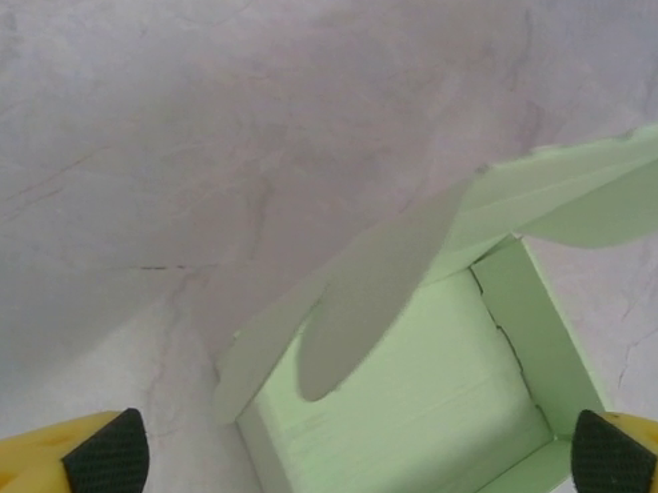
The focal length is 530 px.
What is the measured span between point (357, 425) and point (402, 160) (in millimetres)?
149

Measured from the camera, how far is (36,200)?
0.729ft

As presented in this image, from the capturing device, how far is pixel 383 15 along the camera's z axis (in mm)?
342

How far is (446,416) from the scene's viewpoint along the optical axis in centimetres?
25.0

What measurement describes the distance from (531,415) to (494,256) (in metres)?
0.085

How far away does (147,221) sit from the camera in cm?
23.5

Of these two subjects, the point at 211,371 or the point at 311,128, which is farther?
the point at 311,128

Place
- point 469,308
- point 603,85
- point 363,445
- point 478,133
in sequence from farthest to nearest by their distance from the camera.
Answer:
point 603,85 > point 478,133 > point 469,308 > point 363,445

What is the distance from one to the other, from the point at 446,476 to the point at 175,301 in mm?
146

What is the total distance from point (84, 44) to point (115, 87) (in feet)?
0.088

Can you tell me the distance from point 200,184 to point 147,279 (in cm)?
5.3

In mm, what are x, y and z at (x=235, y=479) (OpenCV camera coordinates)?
(-37, 92, 209)

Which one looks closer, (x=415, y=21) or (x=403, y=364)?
(x=403, y=364)

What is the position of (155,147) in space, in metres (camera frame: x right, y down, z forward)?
(-0.081, -0.047, 0.250)

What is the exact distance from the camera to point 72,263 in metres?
0.218

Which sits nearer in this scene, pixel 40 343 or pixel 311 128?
pixel 40 343

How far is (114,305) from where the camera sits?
217 millimetres

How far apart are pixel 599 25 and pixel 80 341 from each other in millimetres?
463

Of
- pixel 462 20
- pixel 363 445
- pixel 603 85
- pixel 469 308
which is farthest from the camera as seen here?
pixel 603 85

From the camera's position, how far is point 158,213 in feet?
0.781

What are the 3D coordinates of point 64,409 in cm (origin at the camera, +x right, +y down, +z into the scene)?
(-9.7, 6.0, 19.8)

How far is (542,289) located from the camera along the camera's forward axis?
0.817ft

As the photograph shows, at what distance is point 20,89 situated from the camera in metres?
0.237
